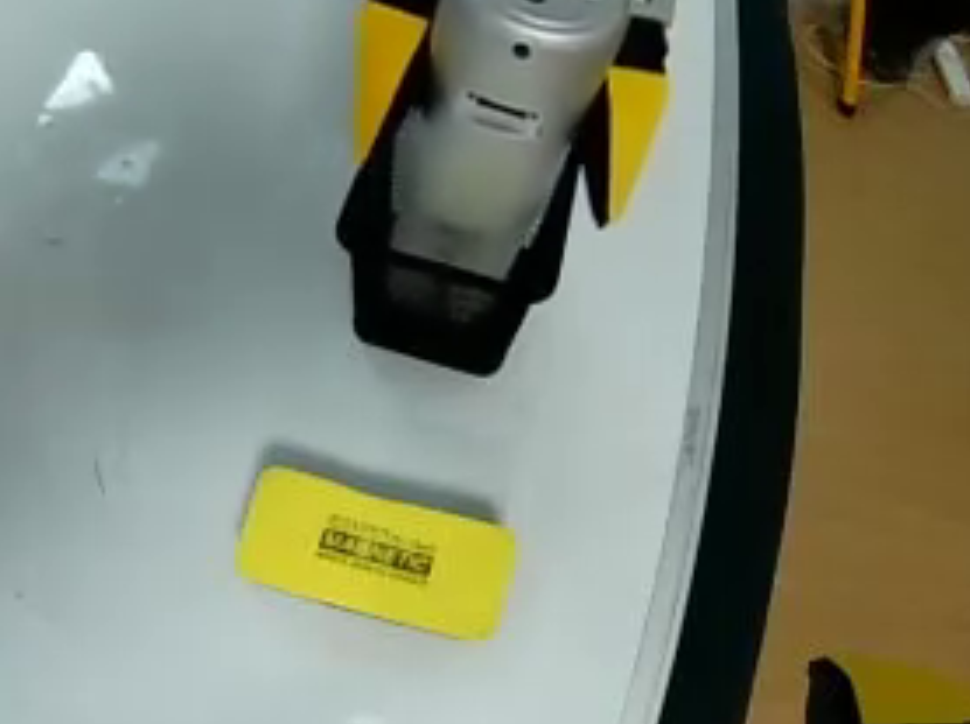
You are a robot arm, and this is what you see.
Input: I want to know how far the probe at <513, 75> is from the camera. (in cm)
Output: Roughly 17.2 centimetres.
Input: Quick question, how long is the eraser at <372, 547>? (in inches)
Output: Roughly 4.3 inches.
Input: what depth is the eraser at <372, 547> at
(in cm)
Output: Roughly 28.7 centimetres.
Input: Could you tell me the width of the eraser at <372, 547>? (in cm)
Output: Roughly 4.7 centimetres.
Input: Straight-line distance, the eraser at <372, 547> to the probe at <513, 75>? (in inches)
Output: Roughly 7.5 inches.
